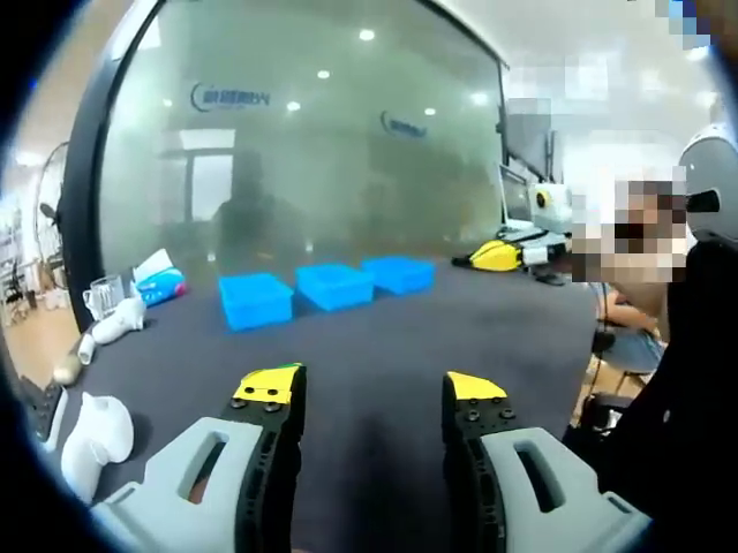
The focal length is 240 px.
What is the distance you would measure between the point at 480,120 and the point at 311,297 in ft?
4.241

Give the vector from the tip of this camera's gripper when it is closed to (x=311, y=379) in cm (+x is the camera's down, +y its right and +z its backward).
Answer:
(7.6, -7.3, -13.1)

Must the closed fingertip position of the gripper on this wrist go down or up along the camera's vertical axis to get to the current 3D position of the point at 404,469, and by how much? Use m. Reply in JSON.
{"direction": "down", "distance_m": 0.102}

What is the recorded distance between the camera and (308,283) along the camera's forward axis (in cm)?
48.5

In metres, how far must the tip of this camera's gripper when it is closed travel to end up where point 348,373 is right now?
0.165

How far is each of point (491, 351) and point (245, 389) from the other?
32.0cm

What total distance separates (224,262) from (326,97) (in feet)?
1.942

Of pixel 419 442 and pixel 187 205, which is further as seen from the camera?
pixel 187 205

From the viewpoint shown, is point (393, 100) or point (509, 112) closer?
point (509, 112)

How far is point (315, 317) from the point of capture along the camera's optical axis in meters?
0.429

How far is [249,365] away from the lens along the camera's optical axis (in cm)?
26.6

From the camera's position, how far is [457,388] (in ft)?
0.285

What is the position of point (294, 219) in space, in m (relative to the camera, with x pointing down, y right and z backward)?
(-0.147, -0.239, -0.673)

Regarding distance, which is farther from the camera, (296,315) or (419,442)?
(296,315)

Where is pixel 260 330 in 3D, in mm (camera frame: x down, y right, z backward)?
(100, -195, -366)

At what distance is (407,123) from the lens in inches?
32.70

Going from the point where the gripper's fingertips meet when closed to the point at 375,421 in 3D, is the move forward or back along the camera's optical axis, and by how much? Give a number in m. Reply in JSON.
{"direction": "forward", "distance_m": 0.072}

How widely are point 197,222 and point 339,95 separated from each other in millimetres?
588

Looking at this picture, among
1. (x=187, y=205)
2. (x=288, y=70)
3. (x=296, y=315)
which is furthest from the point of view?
(x=288, y=70)

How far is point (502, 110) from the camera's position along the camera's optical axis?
1.977 ft

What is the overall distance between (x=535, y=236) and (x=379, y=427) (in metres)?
0.308

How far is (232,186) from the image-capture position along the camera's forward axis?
0.545m

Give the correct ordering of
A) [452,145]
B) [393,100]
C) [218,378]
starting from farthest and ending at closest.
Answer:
1. [452,145]
2. [393,100]
3. [218,378]

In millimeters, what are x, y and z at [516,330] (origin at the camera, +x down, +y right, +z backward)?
(102, 237, -362)

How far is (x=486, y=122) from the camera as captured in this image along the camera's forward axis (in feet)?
3.709

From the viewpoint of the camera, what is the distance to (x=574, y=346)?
0.282 meters

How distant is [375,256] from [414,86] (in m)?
0.739
